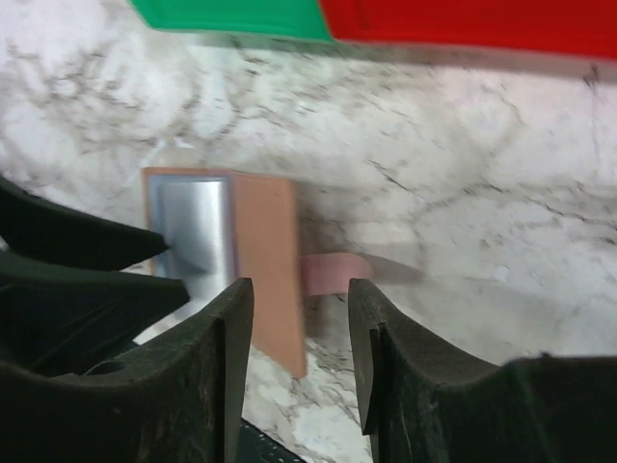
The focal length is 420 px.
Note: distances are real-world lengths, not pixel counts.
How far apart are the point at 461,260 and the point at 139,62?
25.0 cm

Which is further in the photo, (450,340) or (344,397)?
(344,397)

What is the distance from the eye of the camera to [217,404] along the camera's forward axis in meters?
0.090

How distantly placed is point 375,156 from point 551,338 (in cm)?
11.3

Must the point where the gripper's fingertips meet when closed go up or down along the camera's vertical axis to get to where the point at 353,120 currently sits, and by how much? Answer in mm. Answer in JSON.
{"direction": "up", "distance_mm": 75}

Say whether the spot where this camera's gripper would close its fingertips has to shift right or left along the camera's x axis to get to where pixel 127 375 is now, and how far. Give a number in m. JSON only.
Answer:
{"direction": "left", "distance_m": 0.026}

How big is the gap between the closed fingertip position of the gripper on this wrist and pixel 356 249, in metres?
0.077

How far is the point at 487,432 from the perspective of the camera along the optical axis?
0.039 m

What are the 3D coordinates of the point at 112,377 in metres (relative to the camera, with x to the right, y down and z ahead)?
(-0.029, 0.022, 0.062)

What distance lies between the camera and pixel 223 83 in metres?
0.253

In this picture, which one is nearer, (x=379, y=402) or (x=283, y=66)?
(x=379, y=402)

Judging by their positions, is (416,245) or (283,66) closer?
(416,245)

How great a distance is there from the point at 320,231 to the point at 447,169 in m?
0.077

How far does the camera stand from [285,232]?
0.201 meters

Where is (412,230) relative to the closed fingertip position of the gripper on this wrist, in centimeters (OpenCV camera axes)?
(5.3, -2.0, 5.3)

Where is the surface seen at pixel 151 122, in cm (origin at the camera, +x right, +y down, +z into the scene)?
(-10.9, -7.6, 29.5)

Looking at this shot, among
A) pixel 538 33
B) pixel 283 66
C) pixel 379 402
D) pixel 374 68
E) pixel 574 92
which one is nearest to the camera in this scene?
pixel 379 402

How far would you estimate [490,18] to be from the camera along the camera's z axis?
13.3cm

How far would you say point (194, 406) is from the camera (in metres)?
0.074

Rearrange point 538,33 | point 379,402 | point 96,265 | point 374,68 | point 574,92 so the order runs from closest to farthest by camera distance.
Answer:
1. point 379,402
2. point 538,33
3. point 574,92
4. point 374,68
5. point 96,265

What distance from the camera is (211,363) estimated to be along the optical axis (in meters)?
0.085

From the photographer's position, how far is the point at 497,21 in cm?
13.3

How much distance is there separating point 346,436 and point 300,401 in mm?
35

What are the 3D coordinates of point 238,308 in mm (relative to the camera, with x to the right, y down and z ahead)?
(-19, 21, 115)

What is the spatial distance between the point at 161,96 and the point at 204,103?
0.042m

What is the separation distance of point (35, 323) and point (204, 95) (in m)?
0.156

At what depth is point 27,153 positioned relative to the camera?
1.325 feet
